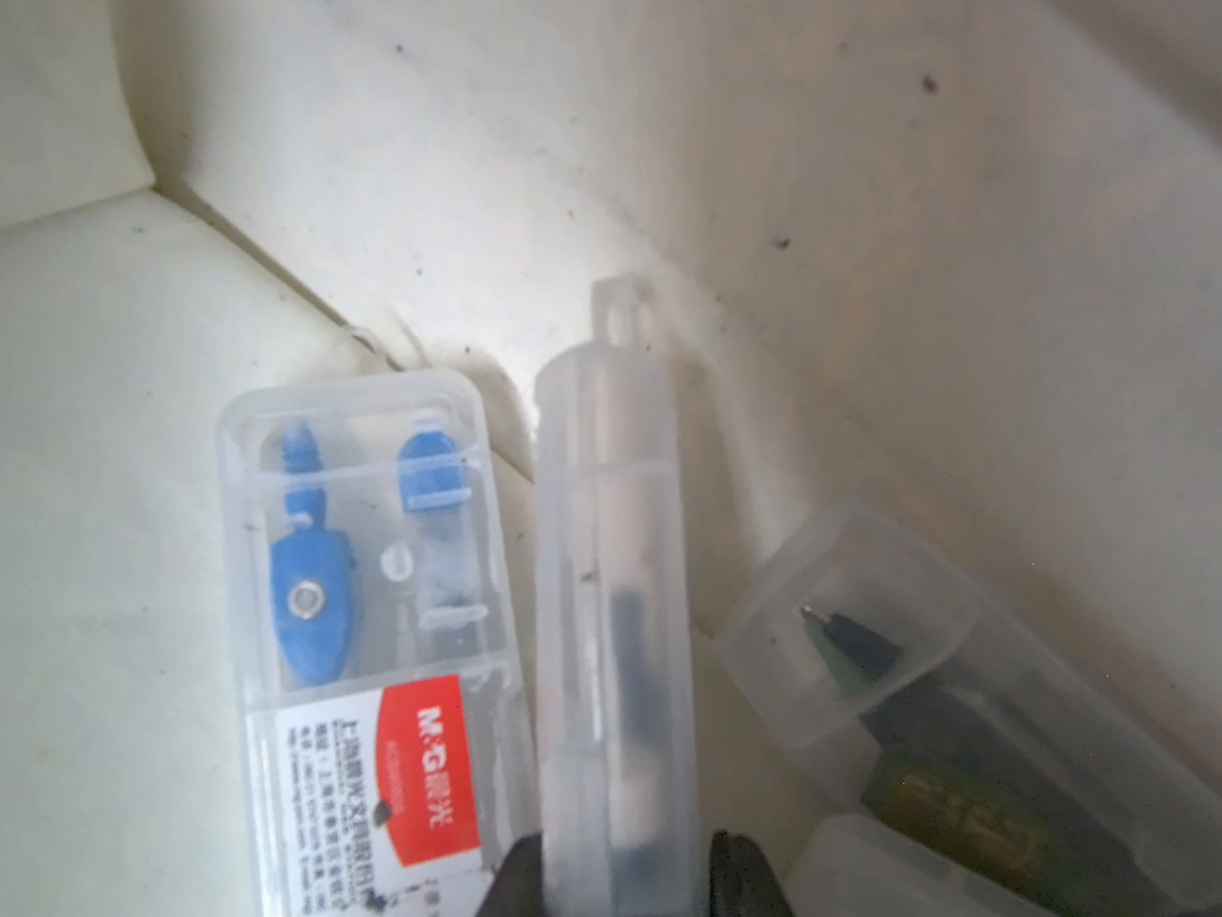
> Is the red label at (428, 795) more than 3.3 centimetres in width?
no
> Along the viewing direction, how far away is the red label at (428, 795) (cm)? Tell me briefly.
About 10 centimetres from the camera.
